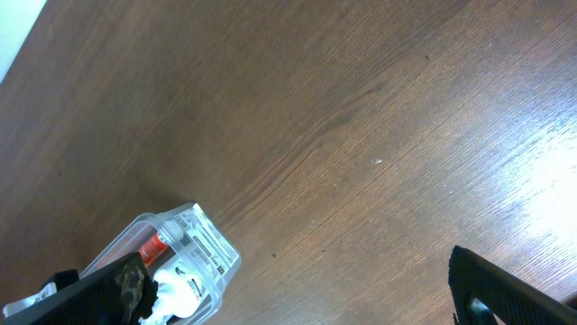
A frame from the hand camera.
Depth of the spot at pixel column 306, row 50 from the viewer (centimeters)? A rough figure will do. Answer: About 34 cm
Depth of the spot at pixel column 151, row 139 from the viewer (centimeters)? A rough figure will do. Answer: About 41 cm
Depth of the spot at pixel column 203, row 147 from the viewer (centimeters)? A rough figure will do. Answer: About 39 cm
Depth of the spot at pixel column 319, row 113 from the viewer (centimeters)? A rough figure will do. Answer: About 35 cm
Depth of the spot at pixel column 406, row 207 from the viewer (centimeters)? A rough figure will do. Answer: About 34 cm
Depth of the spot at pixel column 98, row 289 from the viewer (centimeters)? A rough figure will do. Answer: About 7 cm
